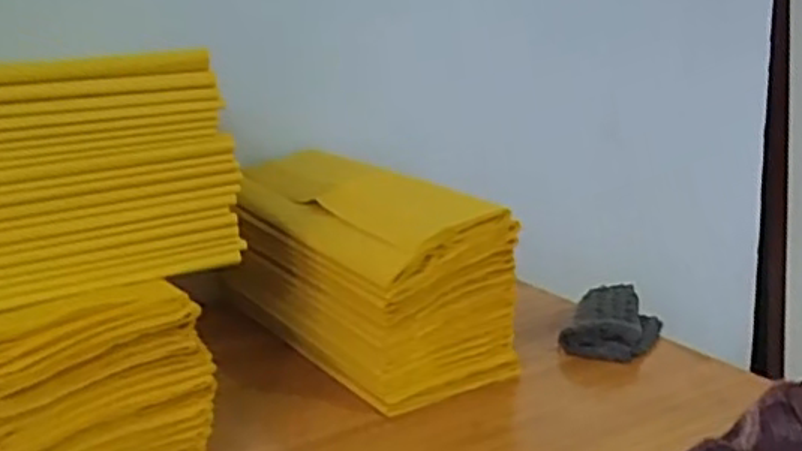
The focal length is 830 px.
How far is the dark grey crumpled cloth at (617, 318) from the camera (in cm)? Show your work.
Edges: (559, 333), (661, 333)
Physical size: about 8.9 cm
Size in the image = 661 - 559 = 102 px
Depth = focal length * physical size / size in the image = 830 * 8.9 / 102 = 72.4 cm
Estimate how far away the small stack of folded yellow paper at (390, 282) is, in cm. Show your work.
Edges: (225, 279), (515, 279)
Physical size: about 25.4 cm
Size in the image = 515 - 225 = 290 px
Depth = focal length * physical size / size in the image = 830 * 25.4 / 290 = 72.7 cm
